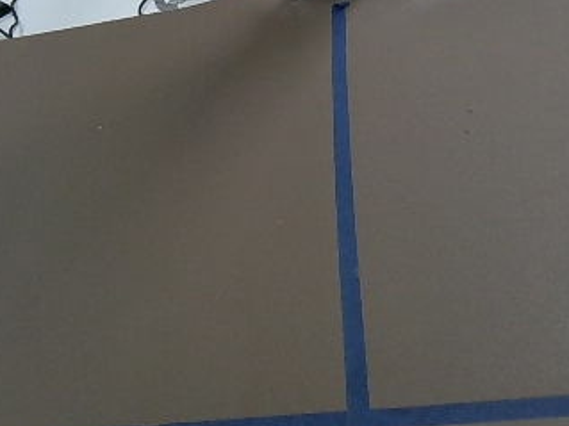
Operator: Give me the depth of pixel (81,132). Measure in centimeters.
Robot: 57.4 cm
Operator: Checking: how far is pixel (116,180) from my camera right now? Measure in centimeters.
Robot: 52.4 cm
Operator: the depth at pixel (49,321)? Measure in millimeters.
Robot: 445 mm
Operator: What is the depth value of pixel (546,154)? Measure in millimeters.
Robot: 463 mm
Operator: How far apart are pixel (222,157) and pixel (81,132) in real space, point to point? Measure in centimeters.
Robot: 11.9 cm
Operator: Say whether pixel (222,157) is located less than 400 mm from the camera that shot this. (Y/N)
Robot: N
